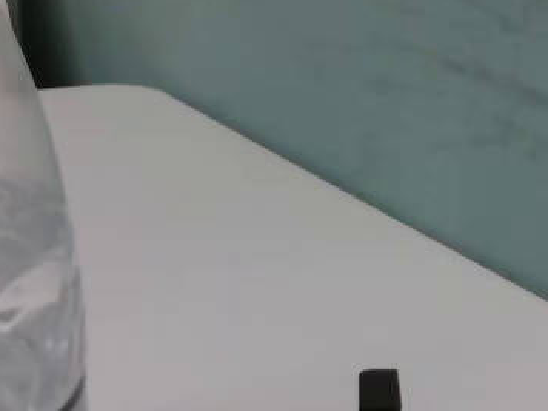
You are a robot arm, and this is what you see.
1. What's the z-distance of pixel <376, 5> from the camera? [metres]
0.548 metres.
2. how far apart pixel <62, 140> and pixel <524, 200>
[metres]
0.383 metres.
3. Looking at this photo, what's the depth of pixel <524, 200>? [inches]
18.2 inches.
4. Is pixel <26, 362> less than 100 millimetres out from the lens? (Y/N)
N.
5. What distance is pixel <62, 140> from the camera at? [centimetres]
71.7 centimetres.
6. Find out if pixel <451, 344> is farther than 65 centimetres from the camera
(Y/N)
N.
